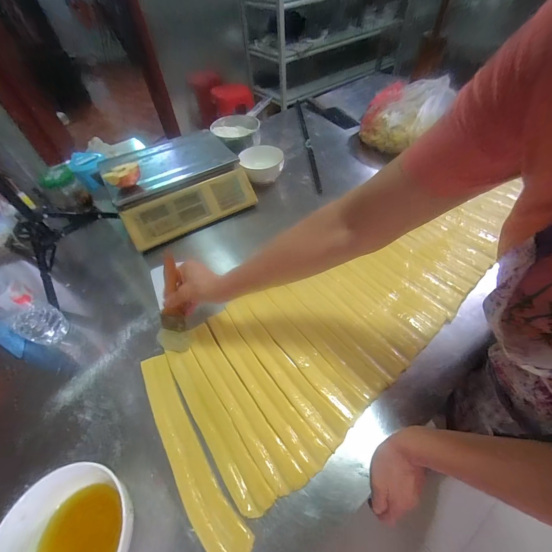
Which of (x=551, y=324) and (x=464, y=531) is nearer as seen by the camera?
(x=551, y=324)

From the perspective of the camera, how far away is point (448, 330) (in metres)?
0.500

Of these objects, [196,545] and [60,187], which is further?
[60,187]

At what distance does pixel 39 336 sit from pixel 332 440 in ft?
1.825

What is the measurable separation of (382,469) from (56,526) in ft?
1.344

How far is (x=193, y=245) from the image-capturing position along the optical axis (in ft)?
2.306

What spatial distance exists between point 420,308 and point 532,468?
302mm

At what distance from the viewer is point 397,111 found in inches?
34.87

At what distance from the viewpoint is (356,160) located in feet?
2.863

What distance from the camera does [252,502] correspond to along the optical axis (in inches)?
14.47

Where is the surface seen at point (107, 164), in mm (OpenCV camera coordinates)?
(-477, -315, 781)

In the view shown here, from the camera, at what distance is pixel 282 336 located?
52.3 centimetres

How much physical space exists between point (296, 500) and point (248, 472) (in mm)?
75

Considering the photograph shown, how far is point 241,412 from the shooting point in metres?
0.447

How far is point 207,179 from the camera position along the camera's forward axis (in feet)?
2.351

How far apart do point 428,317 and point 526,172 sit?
0.343 meters

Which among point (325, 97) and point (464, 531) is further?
point (325, 97)

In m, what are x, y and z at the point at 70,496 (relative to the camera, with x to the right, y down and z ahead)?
(-0.269, 0.289, 0.360)

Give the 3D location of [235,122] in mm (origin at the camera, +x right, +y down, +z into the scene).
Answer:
(-142, -539, 968)

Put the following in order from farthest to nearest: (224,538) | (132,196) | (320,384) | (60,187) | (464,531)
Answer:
(464,531) > (60,187) > (132,196) > (320,384) > (224,538)

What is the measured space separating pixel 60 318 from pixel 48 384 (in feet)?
0.432

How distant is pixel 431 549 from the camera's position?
91.4 centimetres

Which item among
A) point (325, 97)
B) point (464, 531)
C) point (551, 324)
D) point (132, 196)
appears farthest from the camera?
point (325, 97)
